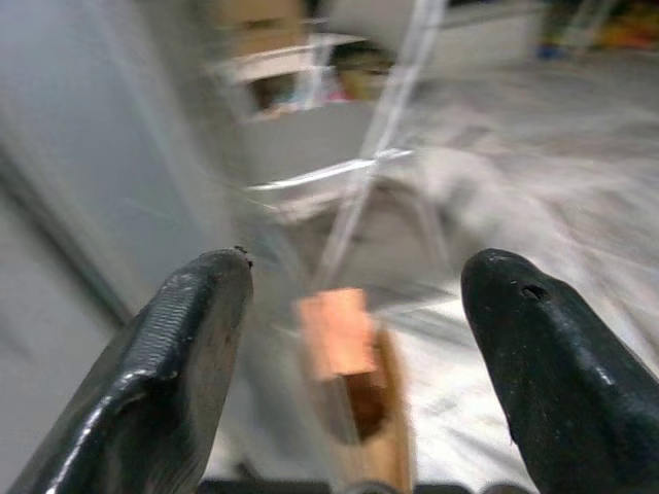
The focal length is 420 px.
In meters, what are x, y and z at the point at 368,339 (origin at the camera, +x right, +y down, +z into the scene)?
(0.070, 0.180, 0.811)

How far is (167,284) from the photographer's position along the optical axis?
0.074 m

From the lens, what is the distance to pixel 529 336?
72 mm

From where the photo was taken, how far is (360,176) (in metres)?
0.888

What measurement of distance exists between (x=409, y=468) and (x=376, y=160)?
2.012 feet

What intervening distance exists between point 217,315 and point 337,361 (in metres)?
0.737

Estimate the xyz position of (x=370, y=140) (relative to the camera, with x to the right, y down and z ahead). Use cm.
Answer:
(8.6, -23.9, 94.2)

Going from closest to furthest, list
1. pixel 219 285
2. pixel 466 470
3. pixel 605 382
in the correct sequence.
pixel 605 382
pixel 219 285
pixel 466 470

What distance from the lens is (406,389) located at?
904 mm

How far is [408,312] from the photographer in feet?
3.418

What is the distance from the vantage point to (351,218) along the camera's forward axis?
0.921 meters

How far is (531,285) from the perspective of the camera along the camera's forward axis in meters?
0.075

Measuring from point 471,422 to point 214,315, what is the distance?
35.20 inches

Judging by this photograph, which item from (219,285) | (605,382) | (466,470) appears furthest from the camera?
(466,470)

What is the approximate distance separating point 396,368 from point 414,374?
0.040m

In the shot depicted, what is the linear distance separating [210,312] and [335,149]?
88.8 centimetres

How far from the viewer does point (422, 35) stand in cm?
78.4

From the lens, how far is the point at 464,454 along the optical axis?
31.58 inches

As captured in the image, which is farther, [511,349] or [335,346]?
[335,346]

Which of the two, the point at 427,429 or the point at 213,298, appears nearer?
the point at 213,298

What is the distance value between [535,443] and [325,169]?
833 mm

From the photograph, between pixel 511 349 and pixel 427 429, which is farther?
pixel 427 429

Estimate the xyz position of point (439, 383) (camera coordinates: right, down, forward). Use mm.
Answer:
(233, 298, 904)
